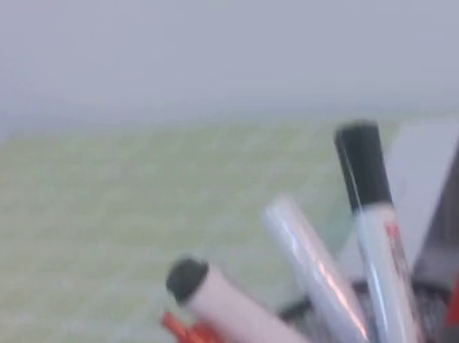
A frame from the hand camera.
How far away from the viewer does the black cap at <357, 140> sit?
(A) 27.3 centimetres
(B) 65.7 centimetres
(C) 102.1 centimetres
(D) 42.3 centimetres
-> A
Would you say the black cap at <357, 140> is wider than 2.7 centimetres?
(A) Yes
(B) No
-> B
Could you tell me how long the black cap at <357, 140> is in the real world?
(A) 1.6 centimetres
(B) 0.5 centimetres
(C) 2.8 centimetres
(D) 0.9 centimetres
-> C
